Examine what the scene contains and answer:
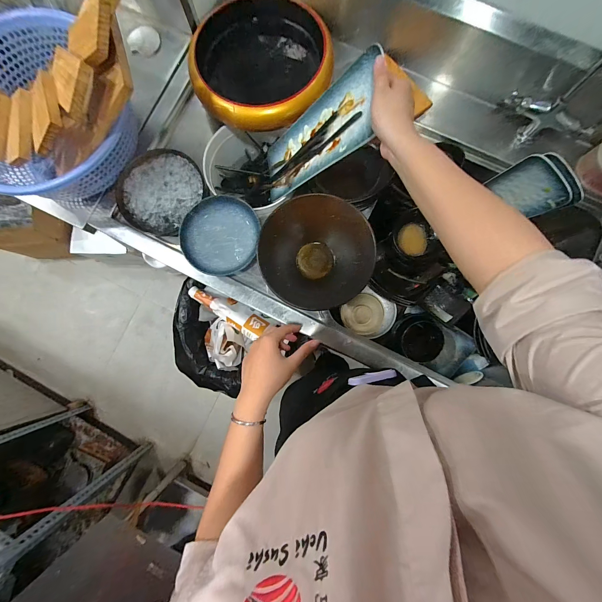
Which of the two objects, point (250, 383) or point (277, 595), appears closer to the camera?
point (277, 595)

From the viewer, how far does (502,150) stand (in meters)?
0.673

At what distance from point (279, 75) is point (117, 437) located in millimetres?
1552

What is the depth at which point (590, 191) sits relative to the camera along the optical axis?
2.024 feet

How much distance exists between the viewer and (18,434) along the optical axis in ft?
3.436

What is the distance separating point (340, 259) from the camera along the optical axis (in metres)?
0.577

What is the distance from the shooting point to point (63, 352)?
146.0 cm

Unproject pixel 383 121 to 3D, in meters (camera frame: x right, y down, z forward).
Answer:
(0.108, -0.236, 0.363)

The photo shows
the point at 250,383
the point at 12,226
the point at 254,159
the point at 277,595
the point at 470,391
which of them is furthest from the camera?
the point at 12,226

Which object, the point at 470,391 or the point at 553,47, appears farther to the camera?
the point at 553,47

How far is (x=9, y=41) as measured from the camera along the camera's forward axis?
626 millimetres

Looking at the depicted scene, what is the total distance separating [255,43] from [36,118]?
0.480 meters

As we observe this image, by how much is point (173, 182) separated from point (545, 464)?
0.734 meters

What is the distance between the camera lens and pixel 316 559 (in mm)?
164

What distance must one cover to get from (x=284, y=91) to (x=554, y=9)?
564mm

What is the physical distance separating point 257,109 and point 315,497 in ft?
2.296

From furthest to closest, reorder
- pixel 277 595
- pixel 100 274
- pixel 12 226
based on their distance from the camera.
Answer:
pixel 100 274
pixel 12 226
pixel 277 595

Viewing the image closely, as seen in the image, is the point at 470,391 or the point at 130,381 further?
the point at 130,381

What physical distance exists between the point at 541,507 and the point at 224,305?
0.864 metres

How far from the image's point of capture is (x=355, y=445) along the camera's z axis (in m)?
0.220

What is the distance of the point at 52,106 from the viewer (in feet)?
1.540

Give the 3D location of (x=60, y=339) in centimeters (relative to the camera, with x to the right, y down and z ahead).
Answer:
(-128.5, 20.7, 147.8)

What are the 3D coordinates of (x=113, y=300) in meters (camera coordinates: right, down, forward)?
(-0.974, -0.003, 1.432)
